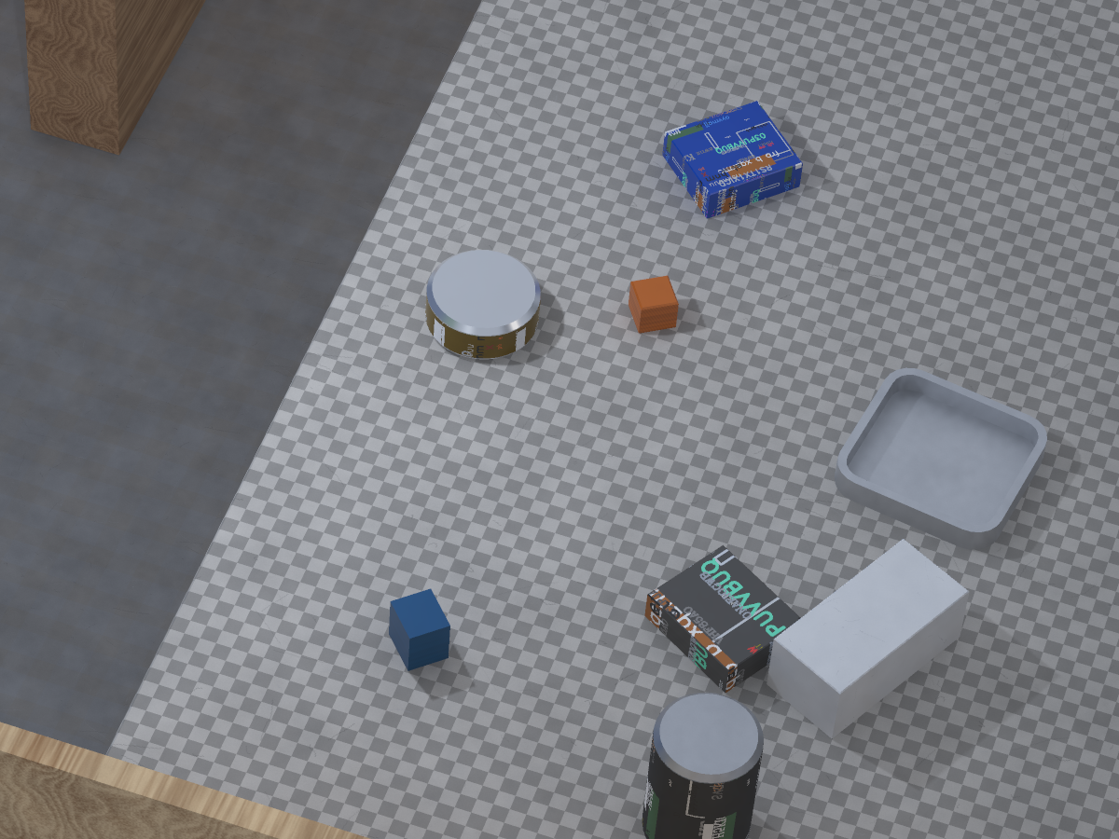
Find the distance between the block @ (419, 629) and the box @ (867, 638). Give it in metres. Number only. 0.31
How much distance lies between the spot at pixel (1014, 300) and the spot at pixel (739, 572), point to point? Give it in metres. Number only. 0.37
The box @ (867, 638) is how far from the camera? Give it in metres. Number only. 3.06
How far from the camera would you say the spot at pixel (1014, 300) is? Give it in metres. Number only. 3.35
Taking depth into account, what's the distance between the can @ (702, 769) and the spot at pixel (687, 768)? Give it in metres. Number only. 0.01
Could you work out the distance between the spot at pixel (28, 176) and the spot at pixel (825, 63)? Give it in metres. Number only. 1.13
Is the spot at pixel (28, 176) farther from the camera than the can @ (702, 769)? yes
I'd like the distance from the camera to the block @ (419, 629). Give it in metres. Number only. 3.07
